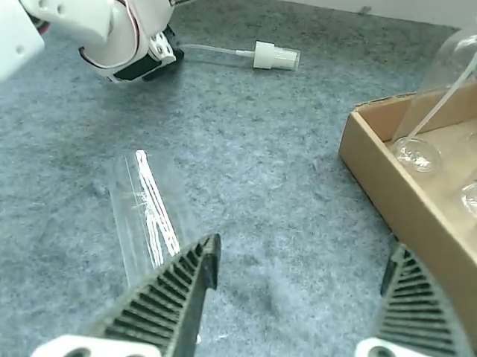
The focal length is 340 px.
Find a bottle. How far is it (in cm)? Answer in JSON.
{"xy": [147, 216], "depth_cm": 21.4}
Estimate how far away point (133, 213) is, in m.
0.215
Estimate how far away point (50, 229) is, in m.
0.206
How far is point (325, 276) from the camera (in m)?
0.194
